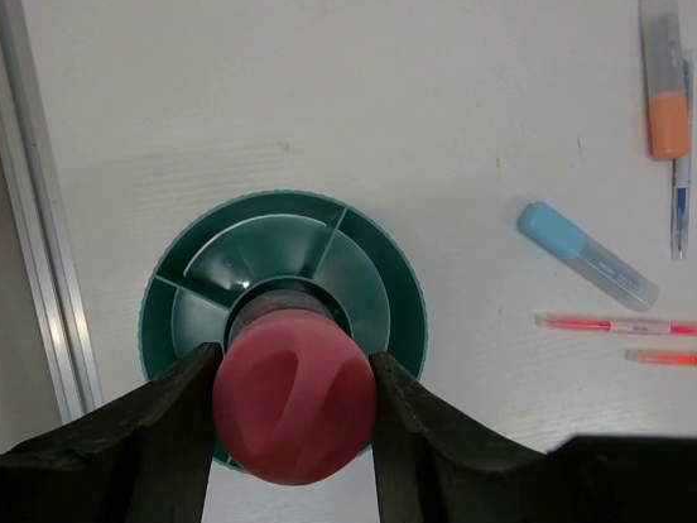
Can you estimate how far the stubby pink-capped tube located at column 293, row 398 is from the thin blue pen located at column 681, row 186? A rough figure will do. Just about 0.39 meters.
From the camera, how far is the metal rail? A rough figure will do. It's about 0.35 meters away.
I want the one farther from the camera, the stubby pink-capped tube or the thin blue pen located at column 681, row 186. That's the thin blue pen.
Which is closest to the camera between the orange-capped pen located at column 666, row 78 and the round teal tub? Pretty sure it's the round teal tub.
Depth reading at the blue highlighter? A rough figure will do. Depth: 0.35 meters.
